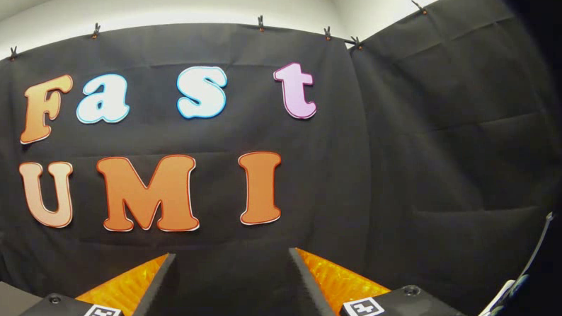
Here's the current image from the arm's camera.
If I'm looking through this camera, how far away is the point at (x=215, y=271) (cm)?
77.6 centimetres
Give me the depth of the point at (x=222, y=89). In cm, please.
86.8 centimetres
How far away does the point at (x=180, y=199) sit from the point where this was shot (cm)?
76.1 centimetres
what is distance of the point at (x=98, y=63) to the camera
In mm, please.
673 millimetres
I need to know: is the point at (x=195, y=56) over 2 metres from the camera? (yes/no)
No
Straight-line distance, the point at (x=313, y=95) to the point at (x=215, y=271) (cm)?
97.6 centimetres
